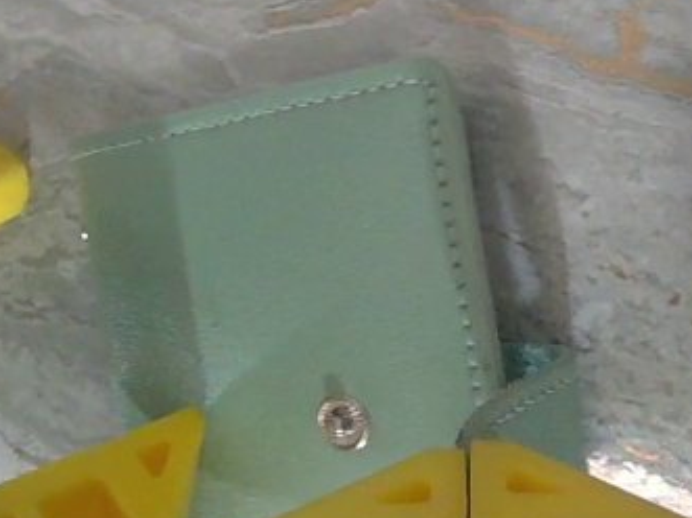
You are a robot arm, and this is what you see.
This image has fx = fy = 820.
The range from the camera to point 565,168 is 12.7 cm.
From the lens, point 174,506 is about 13.0 cm away.
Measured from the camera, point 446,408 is 12.2 cm away.
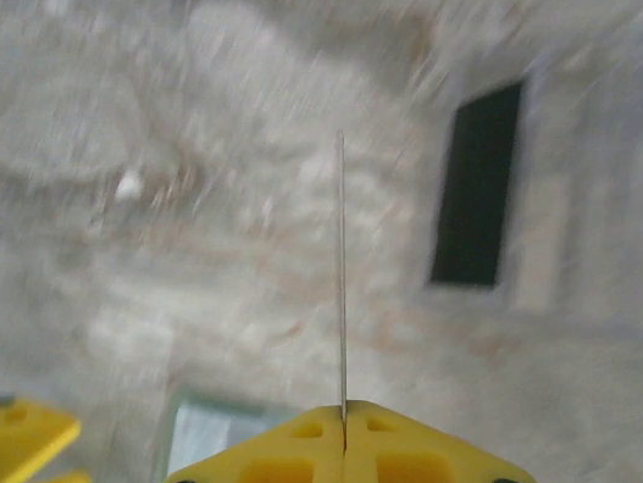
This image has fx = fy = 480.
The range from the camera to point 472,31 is 24.2 cm.
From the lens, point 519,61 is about 23.0 cm away.
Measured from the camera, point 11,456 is 25.2 cm away.
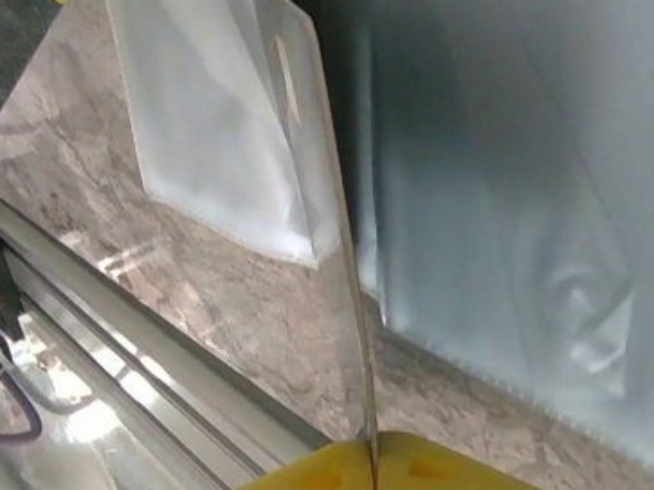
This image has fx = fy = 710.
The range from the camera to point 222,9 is 11.7 cm.
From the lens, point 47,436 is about 49.9 cm away.
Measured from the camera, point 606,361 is 9.9 cm away.
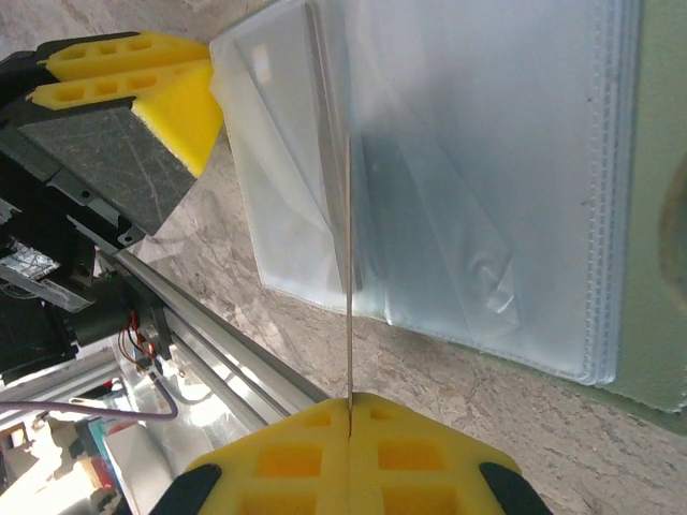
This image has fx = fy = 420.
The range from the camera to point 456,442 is 6.9 cm.
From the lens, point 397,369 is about 15.0 cm away.
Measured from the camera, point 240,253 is 21.8 cm away.
